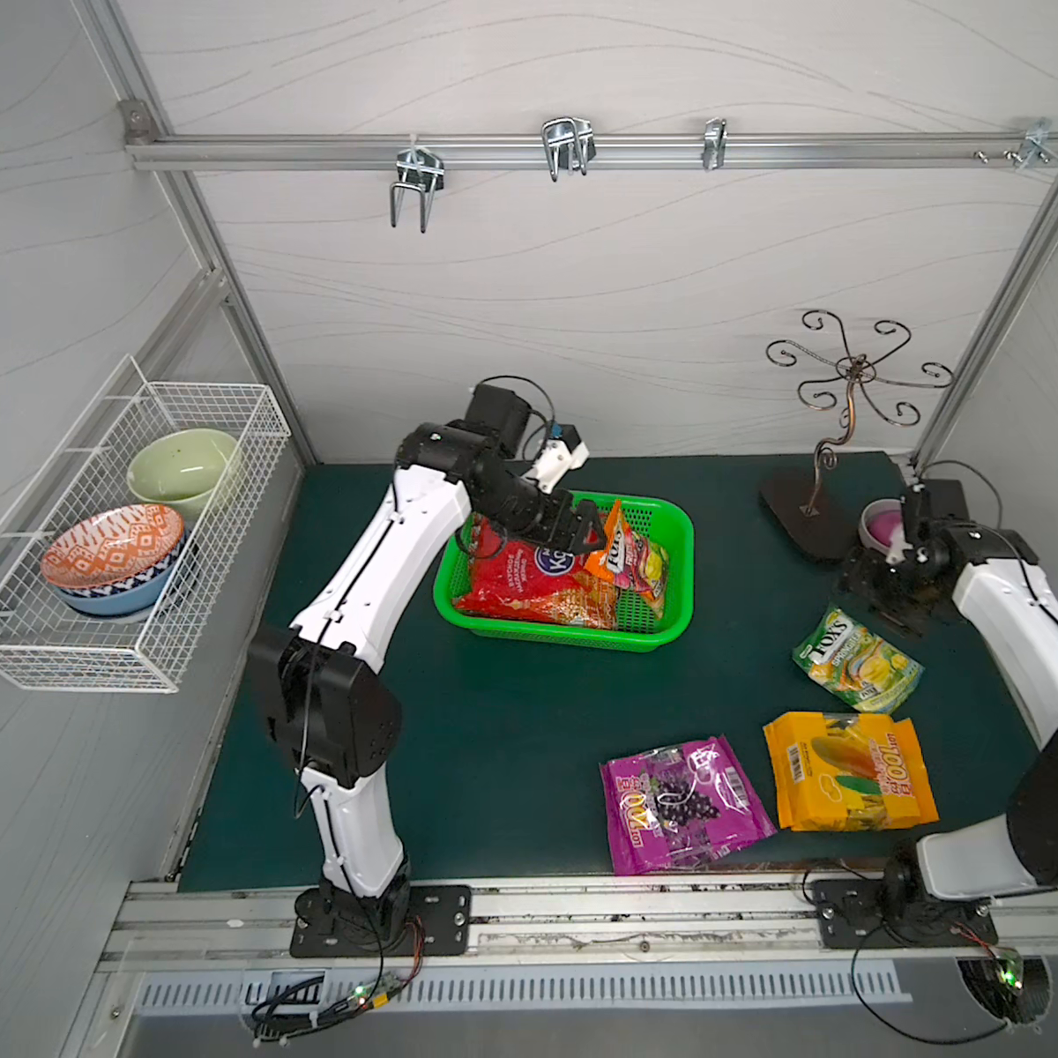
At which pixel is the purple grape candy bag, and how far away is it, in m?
(682, 808), 0.785 m
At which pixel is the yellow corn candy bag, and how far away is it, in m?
(836, 771), 0.810 m
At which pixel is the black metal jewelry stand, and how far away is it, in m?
(801, 502), 1.133 m
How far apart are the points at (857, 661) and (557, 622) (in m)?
0.440
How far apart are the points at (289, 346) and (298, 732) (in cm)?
77.7
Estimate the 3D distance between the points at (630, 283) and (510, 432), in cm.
44.8
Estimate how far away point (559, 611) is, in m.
0.941
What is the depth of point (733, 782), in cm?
79.9
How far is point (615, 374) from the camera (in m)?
1.139
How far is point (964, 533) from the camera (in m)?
0.615
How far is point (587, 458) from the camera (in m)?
0.786
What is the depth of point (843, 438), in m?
0.980
